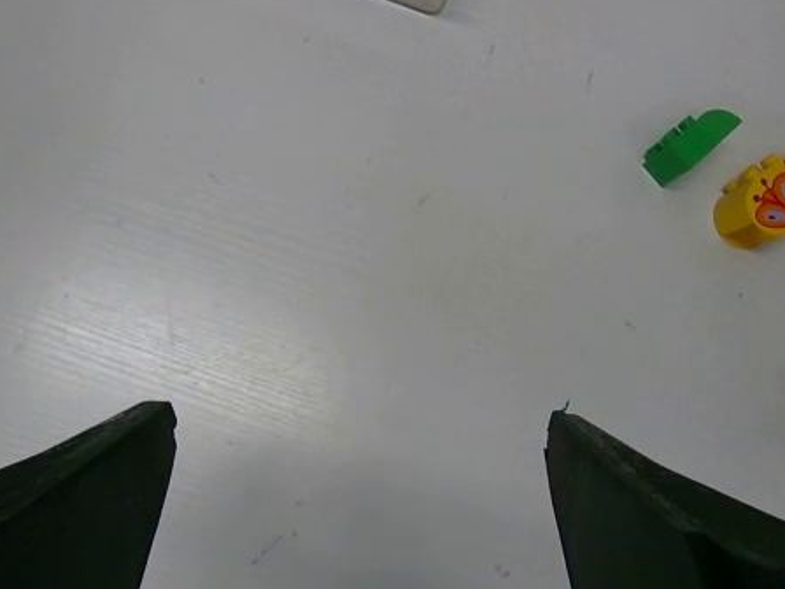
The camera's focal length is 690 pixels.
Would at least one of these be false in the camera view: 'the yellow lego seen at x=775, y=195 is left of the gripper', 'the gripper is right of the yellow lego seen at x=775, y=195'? yes
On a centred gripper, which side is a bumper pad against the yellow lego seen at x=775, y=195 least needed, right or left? left
